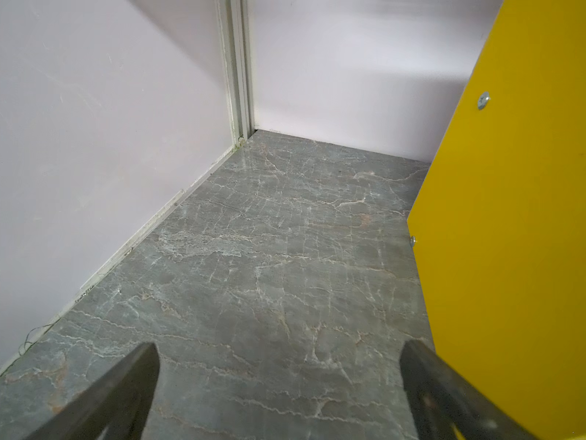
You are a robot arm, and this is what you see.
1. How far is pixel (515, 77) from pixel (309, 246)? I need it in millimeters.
189 mm
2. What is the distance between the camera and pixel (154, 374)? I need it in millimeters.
92 mm
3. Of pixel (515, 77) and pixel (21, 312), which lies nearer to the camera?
pixel (515, 77)
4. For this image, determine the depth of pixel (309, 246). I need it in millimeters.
264 mm
